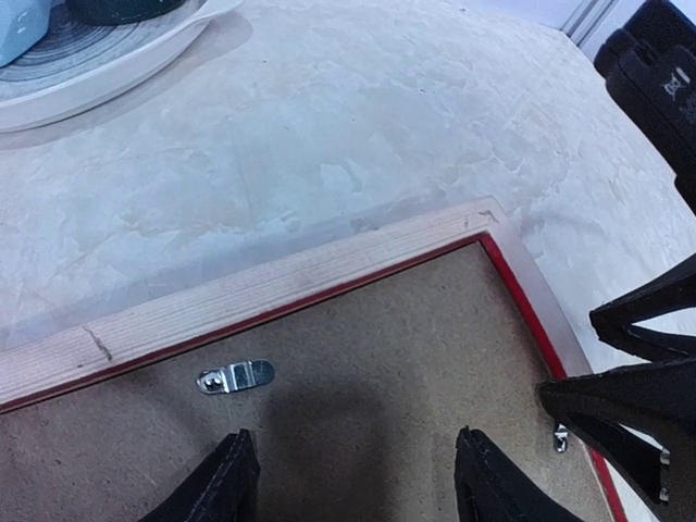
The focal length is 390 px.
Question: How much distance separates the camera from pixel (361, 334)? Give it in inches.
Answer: Depth: 5.1 inches.

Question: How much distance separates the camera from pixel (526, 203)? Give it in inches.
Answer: Depth: 7.6 inches.

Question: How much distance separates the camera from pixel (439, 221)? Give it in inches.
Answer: Depth: 6.2 inches.

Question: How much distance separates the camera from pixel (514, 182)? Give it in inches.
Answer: Depth: 7.8 inches.

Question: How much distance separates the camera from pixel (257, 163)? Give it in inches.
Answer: Depth: 6.1 inches.

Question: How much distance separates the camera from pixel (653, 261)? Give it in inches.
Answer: Depth: 8.5 inches.

